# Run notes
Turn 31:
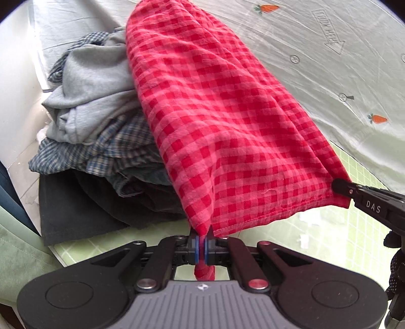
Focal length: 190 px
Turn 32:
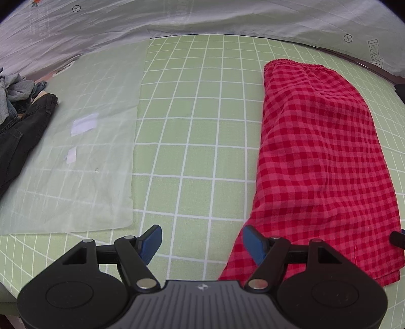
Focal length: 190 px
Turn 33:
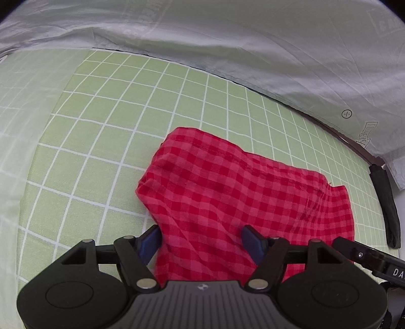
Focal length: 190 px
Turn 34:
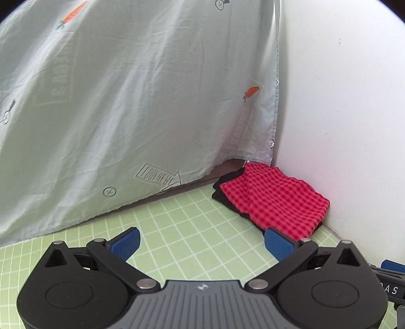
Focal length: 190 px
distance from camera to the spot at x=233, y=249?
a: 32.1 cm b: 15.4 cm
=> a
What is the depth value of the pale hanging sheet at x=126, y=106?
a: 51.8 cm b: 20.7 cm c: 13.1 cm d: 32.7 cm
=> d
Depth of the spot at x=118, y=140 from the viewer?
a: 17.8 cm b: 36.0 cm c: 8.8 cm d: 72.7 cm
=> b
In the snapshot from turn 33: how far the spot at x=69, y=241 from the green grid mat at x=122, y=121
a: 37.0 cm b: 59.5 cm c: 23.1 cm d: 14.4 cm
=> d
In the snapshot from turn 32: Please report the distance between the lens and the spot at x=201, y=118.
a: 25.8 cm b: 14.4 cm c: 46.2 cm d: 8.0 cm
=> a
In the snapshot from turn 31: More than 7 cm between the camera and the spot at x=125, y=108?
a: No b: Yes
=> b
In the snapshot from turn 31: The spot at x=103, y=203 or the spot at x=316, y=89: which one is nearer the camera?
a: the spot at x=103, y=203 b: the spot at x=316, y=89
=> a
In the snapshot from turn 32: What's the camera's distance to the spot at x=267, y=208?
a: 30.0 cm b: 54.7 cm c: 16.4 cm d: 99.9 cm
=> c
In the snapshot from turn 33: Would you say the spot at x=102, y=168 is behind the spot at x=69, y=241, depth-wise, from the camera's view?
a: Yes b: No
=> a
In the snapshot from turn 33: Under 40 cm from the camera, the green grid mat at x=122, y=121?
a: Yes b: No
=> a
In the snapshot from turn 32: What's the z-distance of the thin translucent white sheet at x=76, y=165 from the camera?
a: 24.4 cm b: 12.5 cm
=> a
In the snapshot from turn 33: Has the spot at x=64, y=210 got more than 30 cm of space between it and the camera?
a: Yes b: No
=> b
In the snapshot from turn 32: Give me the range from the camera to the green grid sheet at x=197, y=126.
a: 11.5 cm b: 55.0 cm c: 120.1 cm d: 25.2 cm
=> d
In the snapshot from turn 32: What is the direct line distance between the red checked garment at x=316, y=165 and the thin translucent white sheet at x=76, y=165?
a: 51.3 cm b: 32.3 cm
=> b
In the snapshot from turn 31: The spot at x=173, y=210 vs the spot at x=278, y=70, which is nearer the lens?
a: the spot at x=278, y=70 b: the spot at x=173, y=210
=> b
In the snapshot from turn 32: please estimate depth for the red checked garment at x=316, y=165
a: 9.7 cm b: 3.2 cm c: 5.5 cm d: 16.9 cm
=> d
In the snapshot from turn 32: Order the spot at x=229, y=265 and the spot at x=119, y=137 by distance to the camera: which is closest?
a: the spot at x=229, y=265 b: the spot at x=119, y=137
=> a
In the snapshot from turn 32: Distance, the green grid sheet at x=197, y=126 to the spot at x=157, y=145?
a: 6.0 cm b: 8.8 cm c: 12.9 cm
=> a
